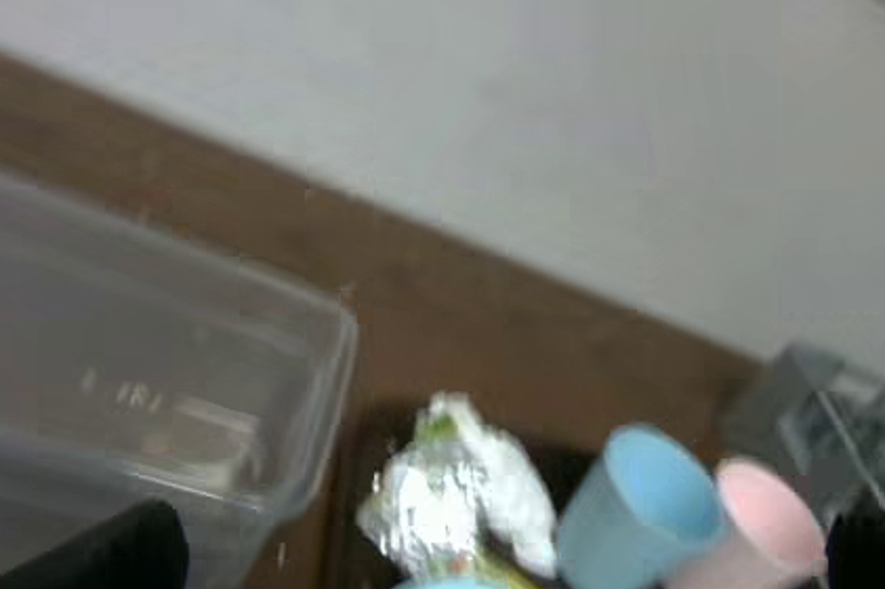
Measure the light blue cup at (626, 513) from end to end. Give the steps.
True size: about 9.8 cm
Endpoints: (560, 557), (700, 465)
Size in the image = sqrt((700 - 560)^2 + (557 - 465)^2) = 168 px
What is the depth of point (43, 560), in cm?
7.3
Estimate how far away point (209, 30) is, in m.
0.546
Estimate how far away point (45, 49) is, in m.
0.548
